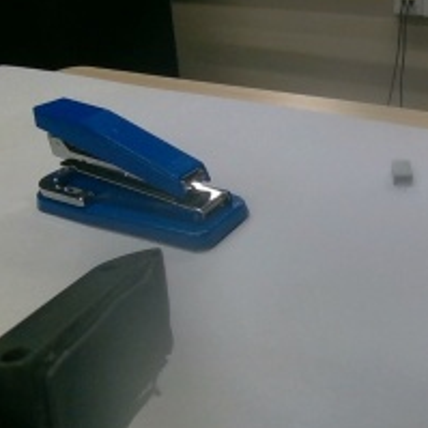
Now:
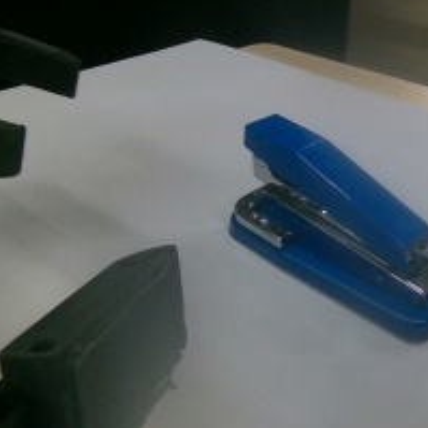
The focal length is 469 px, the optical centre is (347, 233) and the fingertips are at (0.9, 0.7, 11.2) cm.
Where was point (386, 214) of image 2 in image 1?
[163, 157]
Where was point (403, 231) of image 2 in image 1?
[178, 167]
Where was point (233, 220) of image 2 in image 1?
[39, 196]
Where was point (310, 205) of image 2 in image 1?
[103, 166]
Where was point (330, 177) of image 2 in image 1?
[114, 137]
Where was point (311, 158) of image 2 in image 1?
[97, 125]
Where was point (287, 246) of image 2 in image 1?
[90, 204]
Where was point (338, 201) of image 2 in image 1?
[123, 154]
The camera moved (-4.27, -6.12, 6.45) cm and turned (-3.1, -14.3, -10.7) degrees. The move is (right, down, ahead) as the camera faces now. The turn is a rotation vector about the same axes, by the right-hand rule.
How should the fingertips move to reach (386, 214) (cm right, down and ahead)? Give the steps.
In image 1: (163, 157)
Lens distortion: small
With the camera's turn undone = (163, 157) rotated by (3.1, 14.3, 10.7) degrees = (305, 115)
Parallax in y = 115 − 214 = -99 px
Pixels from centre = 115 − 233 = -118 px
Depth = (focal length × move down − pixels from centre × move ahead) ÷ parallax = (469 × (-6.12) − (-118) × 6.45) ÷ (-99) = (-2870.28 − (-761.1)) ÷ (-99) = -2109.18 ÷ (-99) = 21.3 cm
Right of the camera = (x − centre x) × depth ÷ focal length = (386 − 347) × 21.3 ÷ 469 = 1.8 cm
Down from the camera = (y − centre y) × depth ÷ focal length = (214 − 233) × 21.3 ÷ 469 = -0.9 cm
Offset = (right, down, depth) − fingertips = (1.8, -0.9, 21.3) − (0.9, 0.7, 11.2) = (0.9, -1.6, 10.1) cm
Between the fingers? no
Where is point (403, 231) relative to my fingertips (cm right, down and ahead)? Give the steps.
In image 1: (178, 167)
Lens distortion: small
With the camera's turn undone = (178, 167) rotated by (3.1, 14.3, 10.7) degrees = (317, 127)
Parallax in y = 127 − 231 = -104 px
Pixels from centre = 127 − 233 = -106 px
Depth = (focal length × move down − pixels from centre × move ahead) ÷ parallax = (469 × (-6.12) − (-106) × 6.45) ÷ (-104) = (-2870.28 − (-683.7)) ÷ (-104) = -2186.58 ÷ (-104) = 21.0 cm
Right of the camera = (x − centre x) × depth ÷ focal length = (403 − 347) × 21.0 ÷ 469 = 2.5 cm
Down from the camera = (y − centre y) × depth ÷ focal length = (231 − 233) × 21.0 ÷ 469 = -0.1 cm
Offset = (right, down, depth) − fingertips = (2.5, -0.1, 21.0) − (0.9, 0.7, 11.2) = (1.6, -0.8, 9.8) cm
Between the fingers? no
